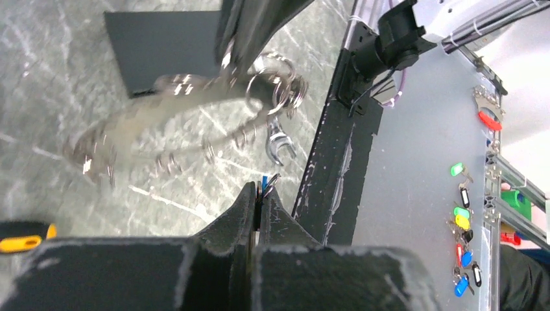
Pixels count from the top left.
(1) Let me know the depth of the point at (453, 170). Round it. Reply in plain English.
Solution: That's 64 centimeters.
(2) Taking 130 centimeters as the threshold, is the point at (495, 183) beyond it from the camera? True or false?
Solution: false
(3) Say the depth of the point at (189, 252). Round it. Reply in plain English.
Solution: 3 centimeters.
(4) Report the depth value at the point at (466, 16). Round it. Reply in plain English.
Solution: I'd say 37 centimeters.
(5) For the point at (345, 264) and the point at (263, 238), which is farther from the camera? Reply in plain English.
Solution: Probably the point at (263, 238).
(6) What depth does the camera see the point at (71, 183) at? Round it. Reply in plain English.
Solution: Roughly 30 centimeters.
